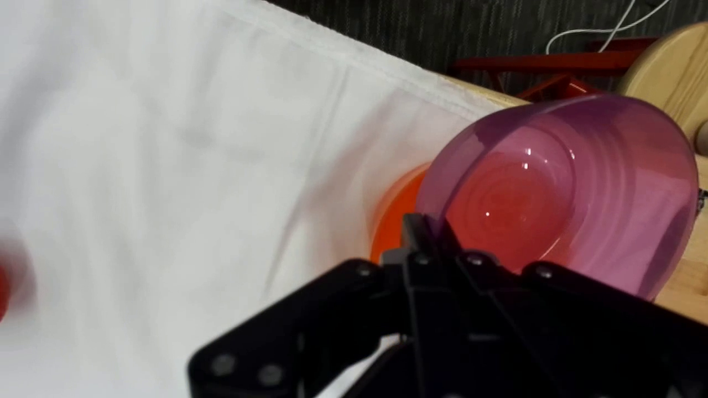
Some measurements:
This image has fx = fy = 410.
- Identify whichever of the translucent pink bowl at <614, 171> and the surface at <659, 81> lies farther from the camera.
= surface at <659, 81>
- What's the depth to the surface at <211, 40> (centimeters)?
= 21
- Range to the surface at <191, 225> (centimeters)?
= 23
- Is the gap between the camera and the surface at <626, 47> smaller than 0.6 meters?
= No.
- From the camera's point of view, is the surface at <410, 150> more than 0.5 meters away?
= No.
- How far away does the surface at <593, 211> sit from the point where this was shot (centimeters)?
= 20
